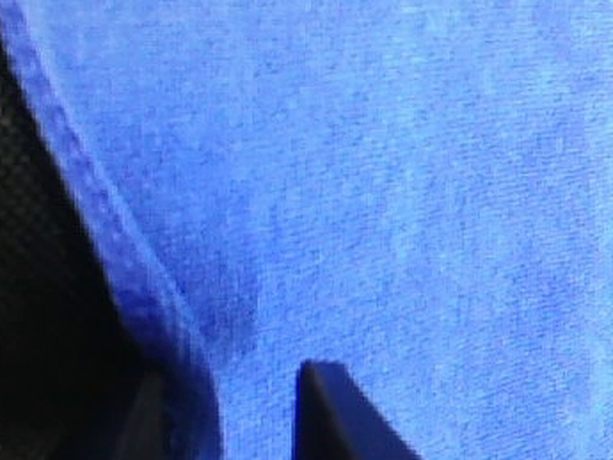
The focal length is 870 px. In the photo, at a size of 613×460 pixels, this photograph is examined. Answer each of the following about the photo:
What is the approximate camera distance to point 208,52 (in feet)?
0.404

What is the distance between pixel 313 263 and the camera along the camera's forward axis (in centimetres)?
14.5

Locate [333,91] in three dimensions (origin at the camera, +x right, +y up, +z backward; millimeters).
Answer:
(4, 22, -140)

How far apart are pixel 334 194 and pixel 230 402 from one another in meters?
0.037

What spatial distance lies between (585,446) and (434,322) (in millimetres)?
67

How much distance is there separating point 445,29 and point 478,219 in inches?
1.48

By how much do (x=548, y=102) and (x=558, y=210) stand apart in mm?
24

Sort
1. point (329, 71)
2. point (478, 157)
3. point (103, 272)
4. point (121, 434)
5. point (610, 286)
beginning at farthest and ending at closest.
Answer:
point (610, 286) → point (478, 157) → point (329, 71) → point (103, 272) → point (121, 434)

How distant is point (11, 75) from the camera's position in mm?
105

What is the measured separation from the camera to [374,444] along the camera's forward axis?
95mm

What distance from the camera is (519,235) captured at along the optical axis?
181 mm

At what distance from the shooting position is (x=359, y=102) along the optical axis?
0.475 feet

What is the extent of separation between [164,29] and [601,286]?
12.7 cm

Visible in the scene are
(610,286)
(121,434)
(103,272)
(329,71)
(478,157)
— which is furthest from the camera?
(610,286)

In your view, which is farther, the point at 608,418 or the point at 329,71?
the point at 608,418

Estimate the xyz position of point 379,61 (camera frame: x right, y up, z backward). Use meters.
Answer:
(0.012, 0.028, -0.146)

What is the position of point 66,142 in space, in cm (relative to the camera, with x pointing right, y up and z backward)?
(-3.1, 1.1, -11.1)

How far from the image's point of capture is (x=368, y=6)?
0.142m

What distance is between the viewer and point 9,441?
4.50 inches

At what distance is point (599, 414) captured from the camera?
0.701 ft

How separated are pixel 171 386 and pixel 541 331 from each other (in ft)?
0.315

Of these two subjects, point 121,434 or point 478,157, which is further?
point 478,157

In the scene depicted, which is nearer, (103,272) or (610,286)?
(103,272)
